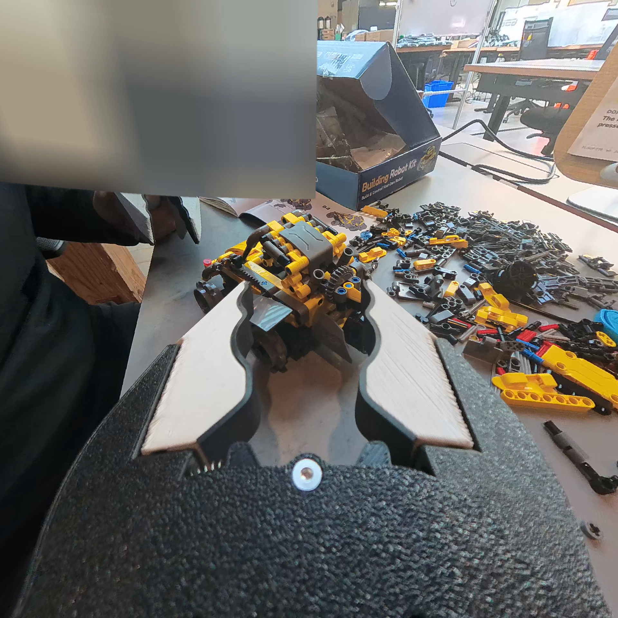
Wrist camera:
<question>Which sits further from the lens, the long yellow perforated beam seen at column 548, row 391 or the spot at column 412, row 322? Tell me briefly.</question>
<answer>The long yellow perforated beam seen at column 548, row 391.</answer>
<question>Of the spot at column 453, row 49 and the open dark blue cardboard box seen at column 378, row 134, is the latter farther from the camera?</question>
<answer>no</answer>
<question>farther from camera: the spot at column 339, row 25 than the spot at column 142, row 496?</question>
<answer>yes</answer>
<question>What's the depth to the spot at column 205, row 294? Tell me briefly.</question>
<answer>Roughly 22.6 cm.</answer>
